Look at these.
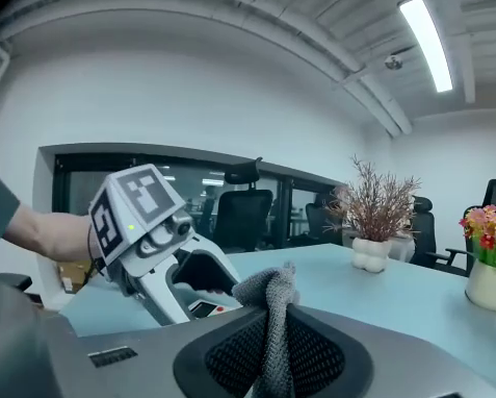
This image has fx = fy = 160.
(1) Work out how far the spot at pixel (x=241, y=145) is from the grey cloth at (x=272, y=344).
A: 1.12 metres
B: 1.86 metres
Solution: B
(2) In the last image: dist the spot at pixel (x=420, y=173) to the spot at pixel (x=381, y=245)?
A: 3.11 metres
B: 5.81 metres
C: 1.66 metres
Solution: A
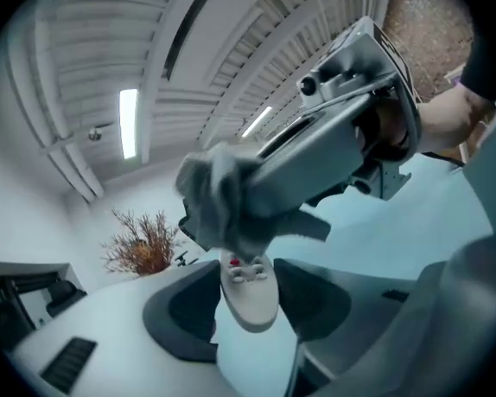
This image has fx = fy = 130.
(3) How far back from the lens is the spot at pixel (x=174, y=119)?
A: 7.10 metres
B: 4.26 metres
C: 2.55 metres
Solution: C
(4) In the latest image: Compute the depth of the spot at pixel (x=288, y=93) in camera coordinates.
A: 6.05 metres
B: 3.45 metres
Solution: B
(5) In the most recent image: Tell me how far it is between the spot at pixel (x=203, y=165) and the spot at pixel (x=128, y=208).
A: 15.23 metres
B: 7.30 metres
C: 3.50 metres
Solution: C
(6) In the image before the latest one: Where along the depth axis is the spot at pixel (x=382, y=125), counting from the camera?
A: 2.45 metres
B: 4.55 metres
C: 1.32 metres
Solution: A
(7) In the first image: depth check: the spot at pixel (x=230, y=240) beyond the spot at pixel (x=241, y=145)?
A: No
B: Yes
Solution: A
